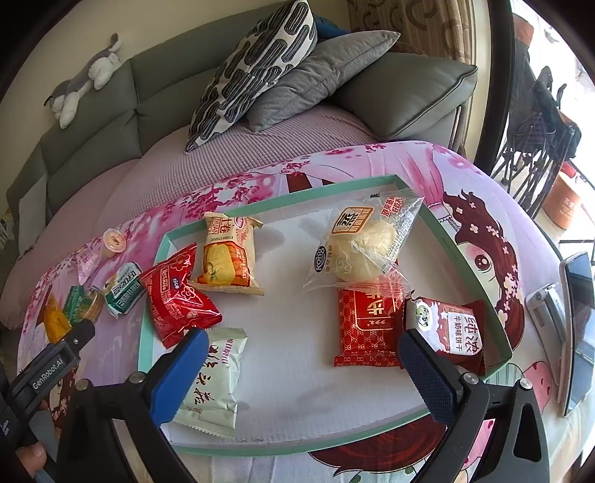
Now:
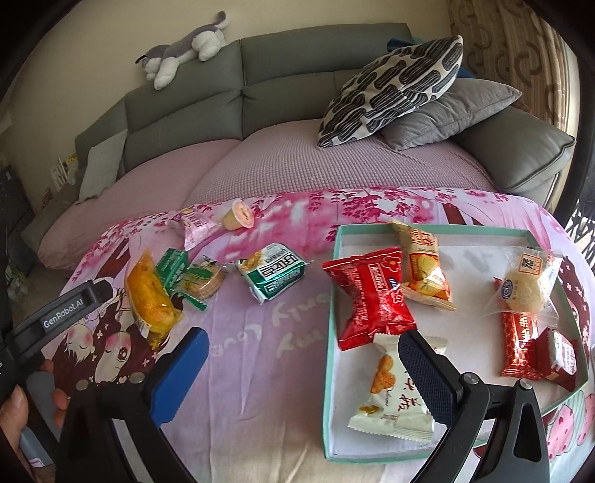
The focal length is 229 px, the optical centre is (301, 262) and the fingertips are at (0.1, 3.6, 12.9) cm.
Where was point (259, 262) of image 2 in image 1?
[113, 284]
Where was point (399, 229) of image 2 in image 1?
[206, 222]
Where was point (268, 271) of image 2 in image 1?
[117, 290]
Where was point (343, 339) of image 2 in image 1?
[163, 339]
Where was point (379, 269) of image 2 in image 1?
[167, 271]
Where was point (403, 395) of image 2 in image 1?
[197, 389]
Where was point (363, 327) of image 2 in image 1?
[167, 327]
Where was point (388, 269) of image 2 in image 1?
[174, 269]
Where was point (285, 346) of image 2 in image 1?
[134, 350]
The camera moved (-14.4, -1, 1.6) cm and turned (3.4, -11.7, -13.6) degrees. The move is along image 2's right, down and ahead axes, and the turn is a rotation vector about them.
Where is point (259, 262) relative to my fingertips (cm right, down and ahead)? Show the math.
In image 1: (113, 284)
Lens distortion: too large to triangulate
Depth by eye: about 24.0 cm
Right of the camera = (x - centre x) * depth / focal length = (259 - 301) * 24.0 / 229 = -4.4 cm
Down from the camera = (y - centre y) * depth / focal length = (262 - 262) * 24.0 / 229 = 0.0 cm
Offset = (right, down, depth) - fingertips = (-4.4, 0.0, 24.0) - (0.1, 3.6, 12.9) = (-4.5, -3.6, 11.1) cm
Would closing now pinch that exact spot? no
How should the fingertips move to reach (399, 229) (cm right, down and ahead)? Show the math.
In image 1: (206, 222)
Lens distortion: too large to triangulate
Depth by eye: about 22.3 cm
Right of the camera: about 10.3 cm
Down from the camera: about -3.5 cm
Offset = (right, down, depth) - fingertips = (10.3, -3.5, 22.3) - (0.1, 3.6, 12.9) = (10.2, -7.1, 9.4) cm
Would closing now pinch that exact spot? no
